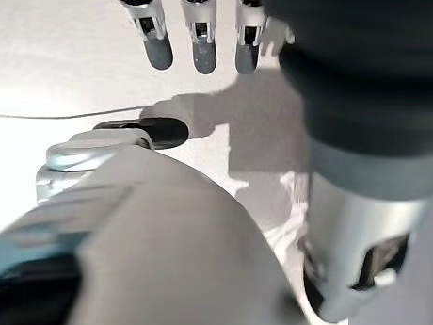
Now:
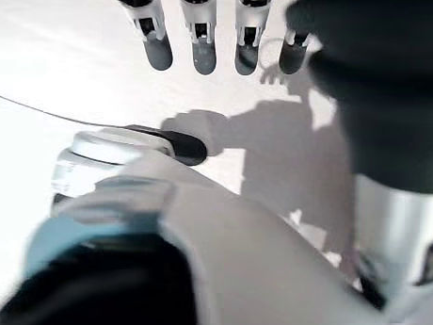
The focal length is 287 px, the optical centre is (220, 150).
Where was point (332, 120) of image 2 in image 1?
hidden
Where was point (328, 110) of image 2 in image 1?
hidden
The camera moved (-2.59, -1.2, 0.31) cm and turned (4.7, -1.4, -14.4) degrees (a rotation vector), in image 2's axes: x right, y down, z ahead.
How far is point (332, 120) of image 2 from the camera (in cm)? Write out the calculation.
In image 1: hidden, so can't triangulate
Depth ≈ 71.3 cm
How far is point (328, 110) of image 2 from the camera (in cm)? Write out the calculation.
In image 1: hidden, so can't triangulate
Depth ≈ 70.9 cm
